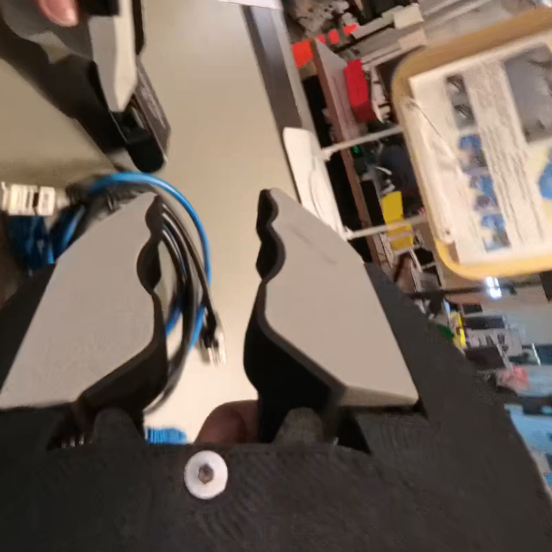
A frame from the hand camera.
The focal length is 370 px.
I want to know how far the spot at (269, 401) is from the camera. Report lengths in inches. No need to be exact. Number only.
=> 3
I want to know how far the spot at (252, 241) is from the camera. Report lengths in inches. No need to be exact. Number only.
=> 15
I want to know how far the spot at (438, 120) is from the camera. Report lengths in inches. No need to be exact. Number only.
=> 22
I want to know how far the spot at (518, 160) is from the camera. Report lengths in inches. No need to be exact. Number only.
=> 22
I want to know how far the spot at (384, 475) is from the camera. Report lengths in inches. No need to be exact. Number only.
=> 2
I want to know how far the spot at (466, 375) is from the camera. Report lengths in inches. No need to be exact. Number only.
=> 3
